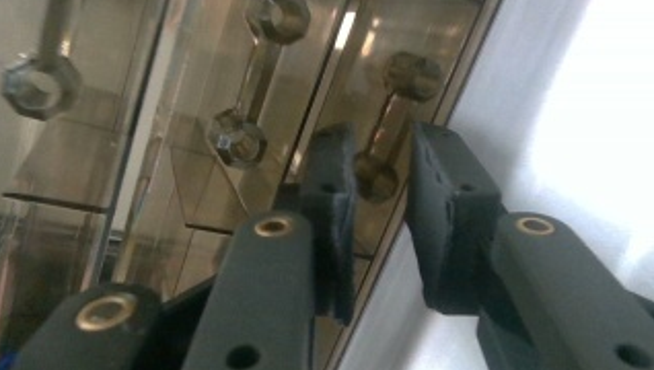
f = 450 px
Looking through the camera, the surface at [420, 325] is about 11 centimetres away.
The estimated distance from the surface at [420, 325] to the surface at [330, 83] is 6 centimetres.
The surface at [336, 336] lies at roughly 13 centimetres from the camera.
